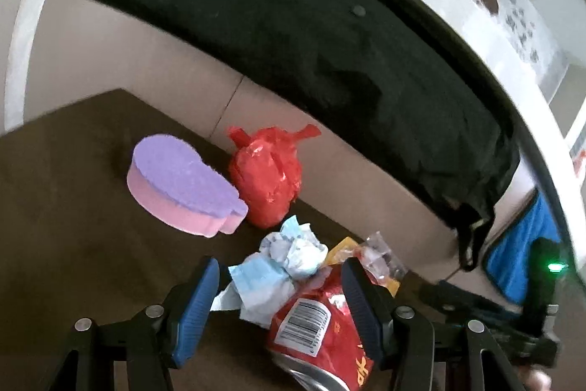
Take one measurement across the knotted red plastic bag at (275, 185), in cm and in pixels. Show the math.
Actual size ~ 9.1 cm
Endpoints: (273, 126), (277, 225)
Size in the image = sqrt((277 - 273)**2 + (225 - 126)**2) = 99 px
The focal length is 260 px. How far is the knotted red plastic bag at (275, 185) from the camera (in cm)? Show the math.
Depth = focal length * actual size / size in the image = 260 * 9.1 / 99 = 23.9 cm
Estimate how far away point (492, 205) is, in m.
0.262
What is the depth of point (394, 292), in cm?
27.7
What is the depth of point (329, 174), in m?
0.315
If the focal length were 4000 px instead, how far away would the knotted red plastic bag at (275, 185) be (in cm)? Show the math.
Depth = focal length * actual size / size in the image = 4000 * 9.1 / 99 = 367.7 cm
